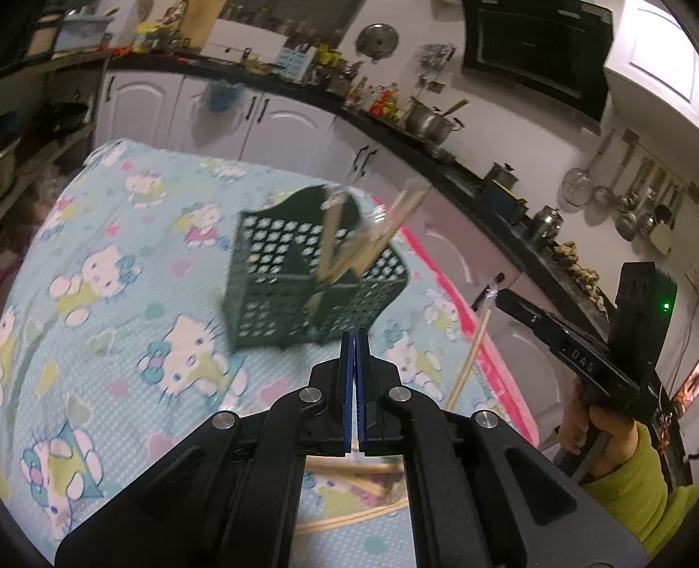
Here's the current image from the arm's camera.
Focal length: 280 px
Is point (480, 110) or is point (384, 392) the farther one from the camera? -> I'd go with point (480, 110).
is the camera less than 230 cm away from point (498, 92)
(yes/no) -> yes
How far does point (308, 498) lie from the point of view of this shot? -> I'd estimate 18.2 cm.
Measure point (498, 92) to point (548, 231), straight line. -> Looks like 90.4 cm.
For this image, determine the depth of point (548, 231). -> 73.9 cm from the camera.
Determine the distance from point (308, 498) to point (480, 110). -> My estimate is 166.4 cm.
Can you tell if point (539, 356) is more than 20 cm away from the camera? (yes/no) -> yes
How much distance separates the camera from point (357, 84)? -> Around 155.1 cm.
